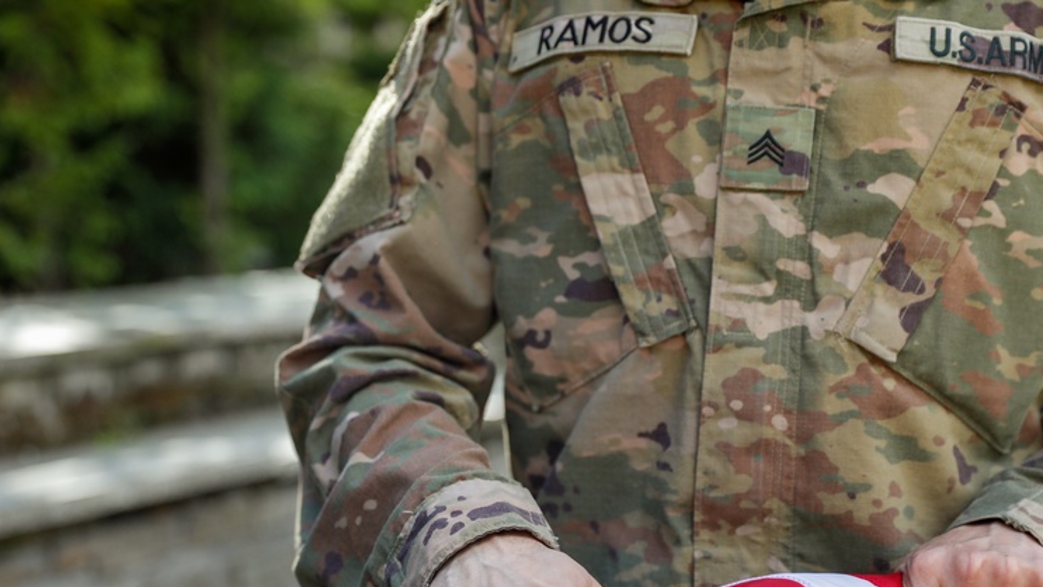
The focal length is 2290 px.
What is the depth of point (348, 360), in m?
1.56
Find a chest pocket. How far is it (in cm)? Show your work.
Location: (980, 268)
Opposite edges: (958, 412), (1008, 94)
Span in pixels = √((1008 - 958)² + (412 - 94)²) = 322 px
True span ≈ 20.9 cm
Depth = focal length · true span / span in pixels = 2290 · 20.9 / 322 = 148.6 cm
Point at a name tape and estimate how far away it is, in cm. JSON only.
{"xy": [994, 51], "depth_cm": 148.7}
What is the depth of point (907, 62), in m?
1.49
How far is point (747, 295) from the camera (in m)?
1.50
